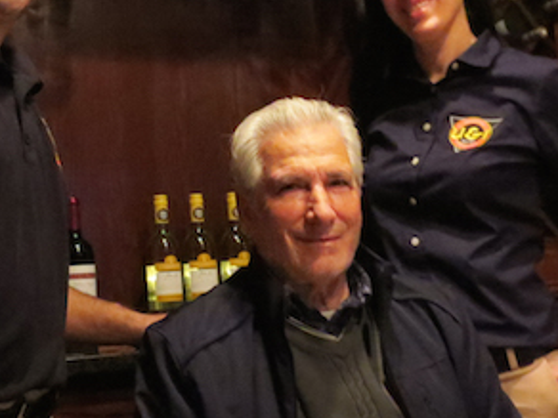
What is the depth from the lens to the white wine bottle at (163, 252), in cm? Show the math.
Edges: (158, 194), (166, 312)
True size across the view ≈ 25.5 cm
Size in the image = √((166 − 158)² + (312 − 194)²) = 118 px
Focal length ≈ 930 px
Depth = focal length × true size ÷ size in the image = 930 × 25.5 ÷ 118 = 201.0 cm
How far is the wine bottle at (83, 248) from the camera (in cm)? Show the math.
Edges: (77, 197), (82, 293)
True size across the view ≈ 19.5 cm
Size in the image = √((82 − 77)² + (293 − 197)²) = 96 px
Depth = focal length × true size ÷ size in the image = 930 × 19.5 ÷ 96 = 188.9 cm
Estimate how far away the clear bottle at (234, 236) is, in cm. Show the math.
Edges: (229, 191), (228, 278)
True size across the view ≈ 20.0 cm
Size in the image = √((229 − 228)² + (278 − 191)²) = 87 px
Depth = focal length × true size ÷ size in the image = 930 × 20.0 ÷ 87 = 213.8 cm
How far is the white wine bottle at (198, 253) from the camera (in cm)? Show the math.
Edges: (196, 192), (196, 298)
True size across the view ≈ 23.3 cm
Size in the image = 298 − 192 = 106 px
Depth = focal length × true size ÷ size in the image = 930 × 23.3 ÷ 106 = 204.4 cm
